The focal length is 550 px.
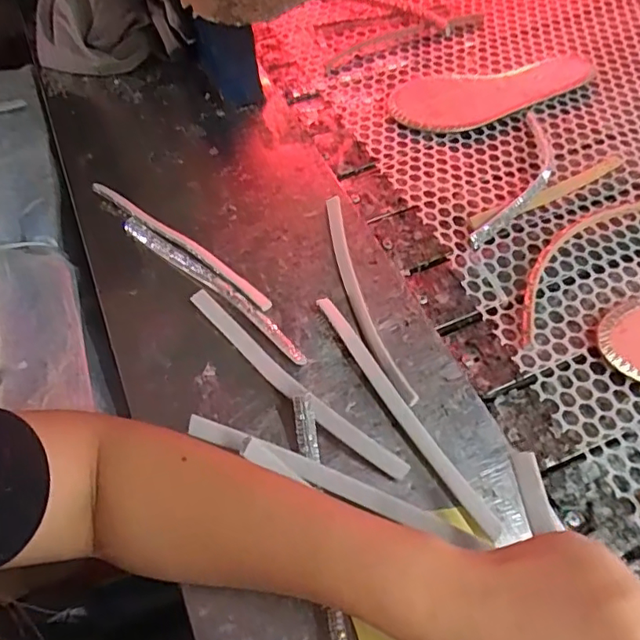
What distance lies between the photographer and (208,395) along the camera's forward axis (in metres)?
0.409

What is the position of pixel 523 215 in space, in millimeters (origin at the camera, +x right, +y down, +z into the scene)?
(186, -96, 512)

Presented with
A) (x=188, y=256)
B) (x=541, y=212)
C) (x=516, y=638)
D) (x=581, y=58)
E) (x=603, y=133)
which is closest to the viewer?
(x=516, y=638)

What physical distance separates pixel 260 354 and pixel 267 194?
164 millimetres

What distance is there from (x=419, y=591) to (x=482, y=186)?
39.3cm

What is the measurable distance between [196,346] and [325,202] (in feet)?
0.567

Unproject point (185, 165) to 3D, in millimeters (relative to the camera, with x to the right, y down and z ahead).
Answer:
(-130, -149, 525)

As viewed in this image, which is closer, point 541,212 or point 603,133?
point 541,212

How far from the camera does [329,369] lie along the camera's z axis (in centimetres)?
42.3

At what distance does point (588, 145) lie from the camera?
22.28 inches

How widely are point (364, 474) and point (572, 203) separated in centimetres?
33.5

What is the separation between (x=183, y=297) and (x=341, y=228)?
0.146 meters

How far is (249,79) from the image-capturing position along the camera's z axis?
56.7 centimetres

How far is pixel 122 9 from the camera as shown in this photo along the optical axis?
0.552m

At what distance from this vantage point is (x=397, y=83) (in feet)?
2.032

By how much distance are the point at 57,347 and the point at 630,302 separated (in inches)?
18.31

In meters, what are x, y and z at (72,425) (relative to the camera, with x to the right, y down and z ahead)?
(-0.143, 0.061, 0.318)

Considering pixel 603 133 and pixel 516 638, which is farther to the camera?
pixel 603 133

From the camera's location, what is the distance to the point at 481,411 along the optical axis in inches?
15.97

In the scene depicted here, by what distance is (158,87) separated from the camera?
0.595 m

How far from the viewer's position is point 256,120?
564 millimetres

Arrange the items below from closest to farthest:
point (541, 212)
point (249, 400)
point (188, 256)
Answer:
point (249, 400) < point (188, 256) < point (541, 212)

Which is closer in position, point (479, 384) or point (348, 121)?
point (479, 384)
